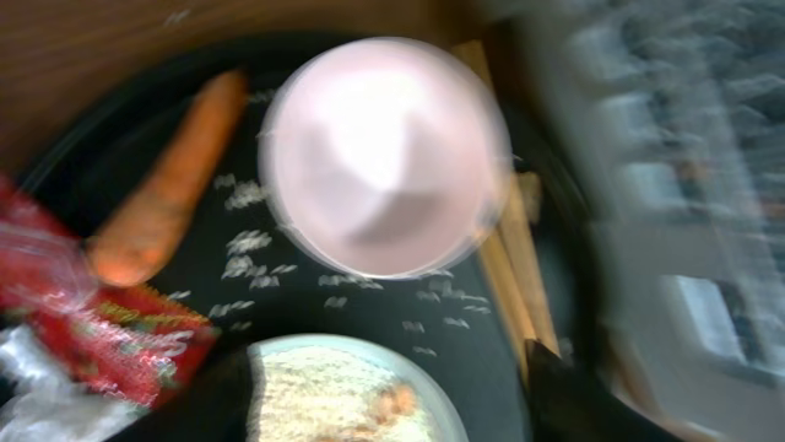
**Question:** Measured horizontally, which side edge of the photo is a shorter distance from the red crinkled wrapper: right or left?
**Answer:** left

**Question:** If a tag for the gripper must sit beside it facing the red crinkled wrapper, should it go on the gripper's right or left side?
**Answer:** left

